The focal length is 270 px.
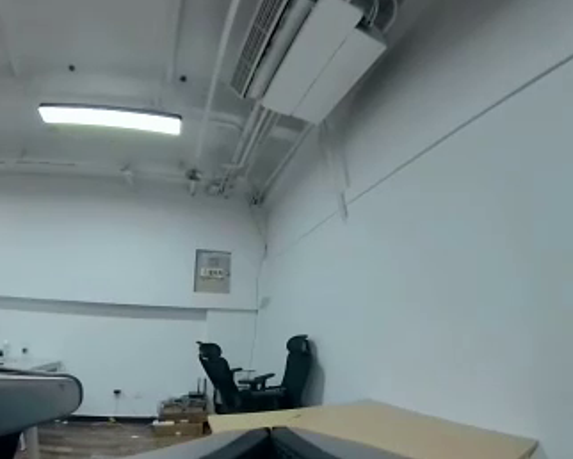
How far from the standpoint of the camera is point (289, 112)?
206.7 cm

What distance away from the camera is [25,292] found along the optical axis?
7.329 ft

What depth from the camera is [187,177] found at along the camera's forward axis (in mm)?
2768

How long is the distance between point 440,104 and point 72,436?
12.852 ft

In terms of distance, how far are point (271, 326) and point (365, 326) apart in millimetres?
1599

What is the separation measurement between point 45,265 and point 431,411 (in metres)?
3.76

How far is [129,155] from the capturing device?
9.324 feet

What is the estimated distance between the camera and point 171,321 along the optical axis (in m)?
2.83

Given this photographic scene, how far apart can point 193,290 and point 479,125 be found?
2.98 m

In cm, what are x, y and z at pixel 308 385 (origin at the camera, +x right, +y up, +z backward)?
(20.0, -128.7, -199.3)

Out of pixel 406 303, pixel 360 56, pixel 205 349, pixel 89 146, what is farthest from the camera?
pixel 89 146

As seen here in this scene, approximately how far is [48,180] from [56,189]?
0.17m

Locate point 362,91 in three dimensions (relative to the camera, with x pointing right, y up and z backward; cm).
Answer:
(57.4, 107.6, -203.5)

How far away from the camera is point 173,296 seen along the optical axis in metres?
2.88

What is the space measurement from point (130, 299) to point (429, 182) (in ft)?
9.84

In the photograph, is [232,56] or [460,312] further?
[232,56]

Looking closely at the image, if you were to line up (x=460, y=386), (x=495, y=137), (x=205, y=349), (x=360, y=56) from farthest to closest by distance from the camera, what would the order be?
(x=205, y=349), (x=360, y=56), (x=495, y=137), (x=460, y=386)

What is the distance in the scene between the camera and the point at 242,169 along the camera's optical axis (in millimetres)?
3170

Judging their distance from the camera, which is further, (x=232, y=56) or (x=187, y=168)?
(x=187, y=168)

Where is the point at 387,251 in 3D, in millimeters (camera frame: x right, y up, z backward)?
(588, -115, -1538)

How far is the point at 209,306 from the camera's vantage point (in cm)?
299.5

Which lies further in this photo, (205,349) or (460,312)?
(205,349)

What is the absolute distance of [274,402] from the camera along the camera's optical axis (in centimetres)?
161.6
